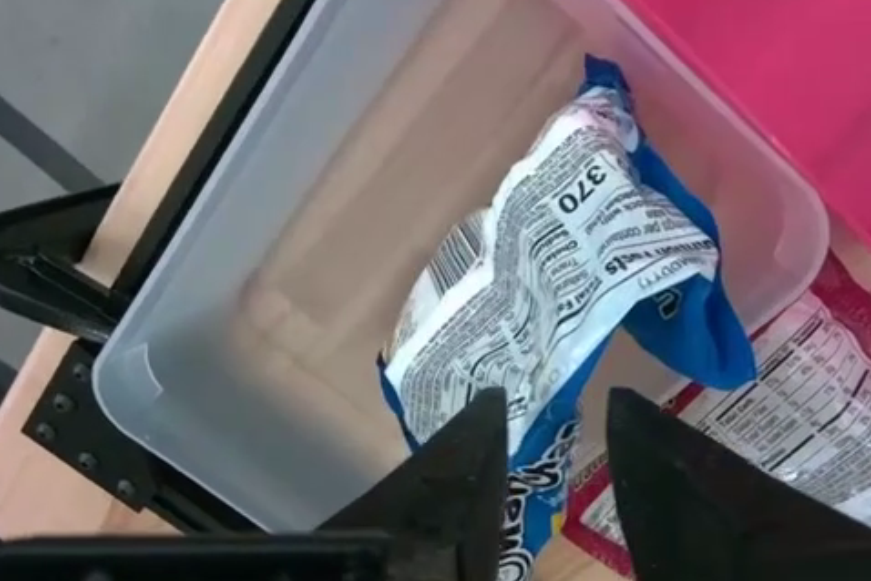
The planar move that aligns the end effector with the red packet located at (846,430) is nine centimetres right and four centimetres down.
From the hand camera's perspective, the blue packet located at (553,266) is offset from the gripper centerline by two centimetres up.
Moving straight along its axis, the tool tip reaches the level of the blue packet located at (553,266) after three centimetres.
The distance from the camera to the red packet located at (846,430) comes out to seventeen centimetres.
